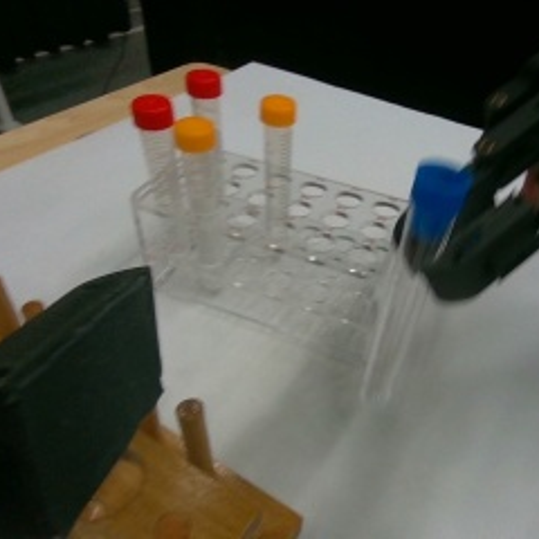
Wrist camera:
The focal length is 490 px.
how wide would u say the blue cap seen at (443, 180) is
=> The physical width of the blue cap seen at (443, 180) comes out to 1.4 centimetres.
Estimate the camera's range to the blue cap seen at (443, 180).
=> The distance from the camera to the blue cap seen at (443, 180) is 14.2 centimetres.
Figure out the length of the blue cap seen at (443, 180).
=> The estimated length of the blue cap seen at (443, 180) is 2.3 centimetres.
